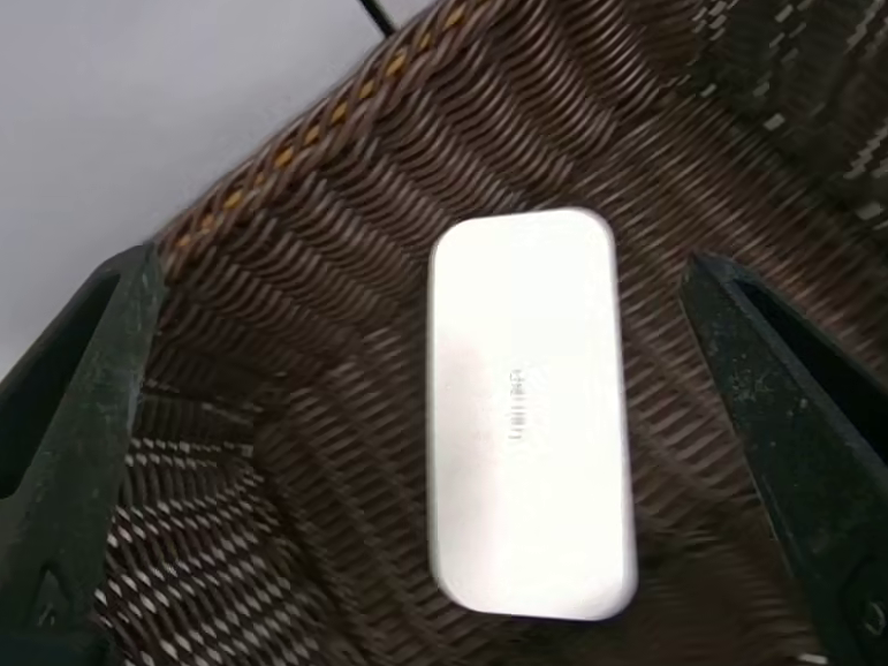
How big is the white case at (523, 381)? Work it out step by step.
True size ≈ 13.1 cm
Edge pixels: (514, 214), (536, 615)
Apparent size = √((536 − 514)² + (615 − 214)²) = 402 px
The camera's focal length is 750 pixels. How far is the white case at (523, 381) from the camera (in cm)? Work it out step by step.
Depth = focal length × true size / apparent size = 750 × 13.1 / 402 = 24.4 cm
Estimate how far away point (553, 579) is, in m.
0.228
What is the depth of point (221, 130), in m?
0.224
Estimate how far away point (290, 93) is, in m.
0.224
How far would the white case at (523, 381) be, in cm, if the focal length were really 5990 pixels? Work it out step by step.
Depth = focal length × true size / apparent size = 5990 × 13.1 / 402 = 195.2 cm
